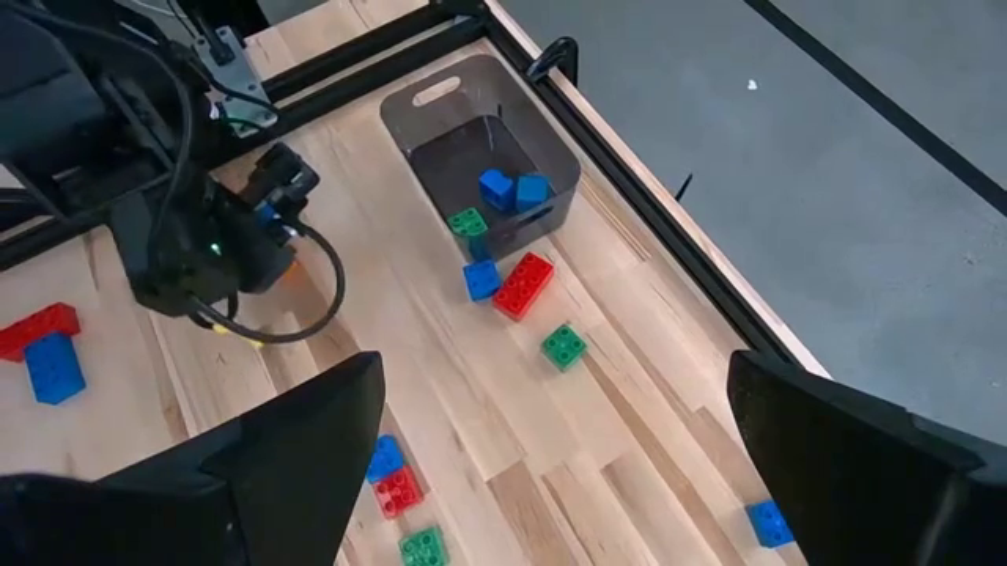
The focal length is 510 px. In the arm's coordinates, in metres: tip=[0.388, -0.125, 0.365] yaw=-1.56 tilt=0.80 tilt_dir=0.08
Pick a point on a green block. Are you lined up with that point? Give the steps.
Green block: pixel (564, 346)
Where the gripper would land if lowered vertically: (557, 489)
Gap right in the image ≈ 0.010 m
Gap up in the image ≈ 0.123 m
Image right, in the arm's axes = (cos(yaw), sin(yaw)) = (cos(-1.56), sin(-1.56)) = (0.011, -1.000)
Image up, in the arm's axes = (-sin(yaw), cos(yaw)) = (1.000, 0.011)
Move = gap right × image right + gap up × image up = 0.010 × (0.011, -1.000) + 0.123 × (1.000, 0.011) = (0.123, -0.009) m
Goal = tip + move = (0.388, -0.125) + (0.123, -0.009) = (0.511, -0.134) m
Distance to move = √(0.123² + (-0.009)²) = 0.123 m
Lined up (within 0.02 m)? 0.123 ≥ 0.02, so no
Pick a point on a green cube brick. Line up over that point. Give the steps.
Green cube brick: pixel (466, 217)
Where the gripper would land if lowered vertically: (557, 489)
Gap right in the image ≈ -0.084 m
Gap up in the image ≈ 0.257 m
Image right, in the arm's axes = (cos(yaw), sin(yaw)) = (cos(-1.56), sin(-1.56)) = (0.011, -1.000)
Image up, in the arm's axes = (-sin(yaw), cos(yaw)) = (1.000, 0.011)
Move = gap right × image right + gap up × image up = -0.084 × (0.011, -1.000) + 0.257 × (1.000, 0.011) = (0.256, 0.087) m
Goal = tip + move = (0.388, -0.125) + (0.256, 0.087) = (0.644, -0.038) m
Distance to move = √(0.256² + 0.087²) = 0.270 m
Already lined up (within 0.02 m)? 0.270 ≥ 0.02, so no
